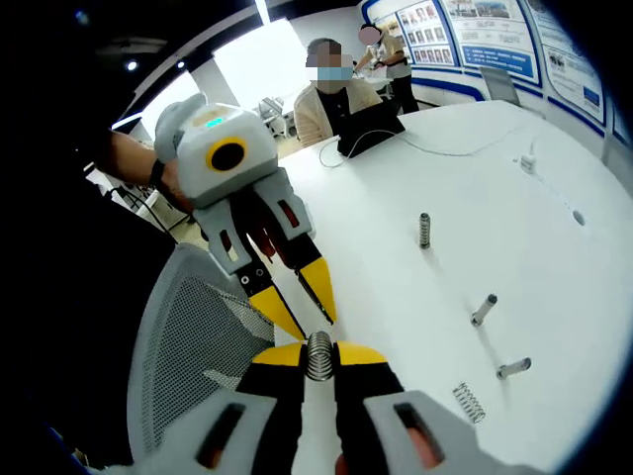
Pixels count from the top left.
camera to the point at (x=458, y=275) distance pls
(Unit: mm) It's 222 millimeters away.
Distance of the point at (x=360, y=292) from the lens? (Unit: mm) The camera is 265 millimeters from the point at (x=360, y=292).
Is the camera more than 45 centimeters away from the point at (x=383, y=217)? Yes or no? No.
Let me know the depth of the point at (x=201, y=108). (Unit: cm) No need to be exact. Estimated at 11 centimeters.
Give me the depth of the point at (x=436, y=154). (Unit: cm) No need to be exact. The depth is 40 centimeters.
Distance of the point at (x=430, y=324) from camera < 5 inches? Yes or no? No.
